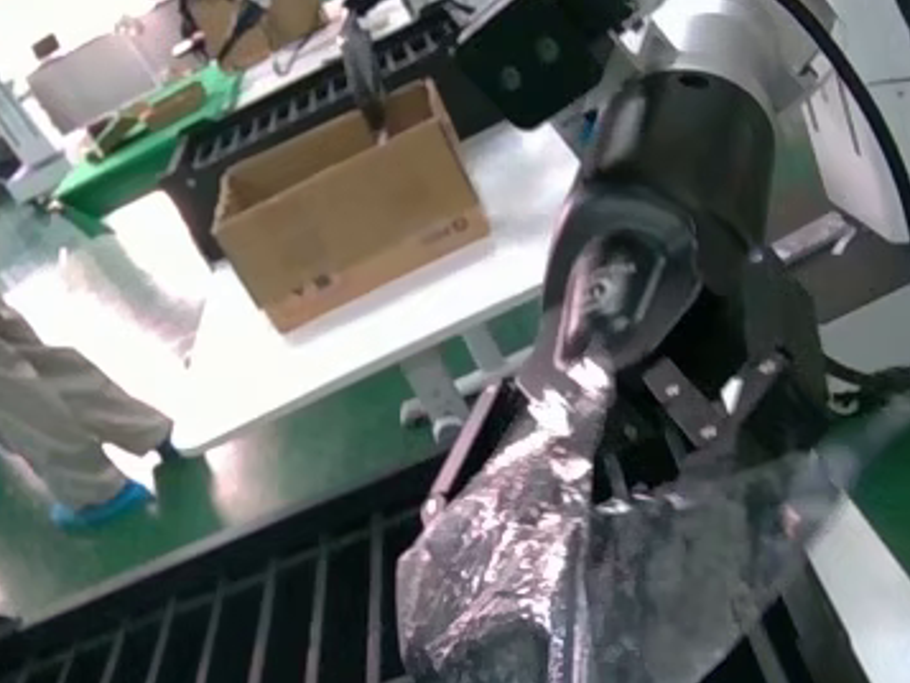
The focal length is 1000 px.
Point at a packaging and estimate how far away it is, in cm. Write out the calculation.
Pixel: (332, 212)
Opposite edges: (232, 262), (457, 154)
Apparent span = sqrt((457 - 232)^2 + (262 - 154)^2) = 250 px
Actual span ≈ 30.5 cm
Depth = focal length * actual span / apparent span = 1000 * 30.5 / 250 = 122.0 cm
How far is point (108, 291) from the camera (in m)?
4.364
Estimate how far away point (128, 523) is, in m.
2.658
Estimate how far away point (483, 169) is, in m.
1.484
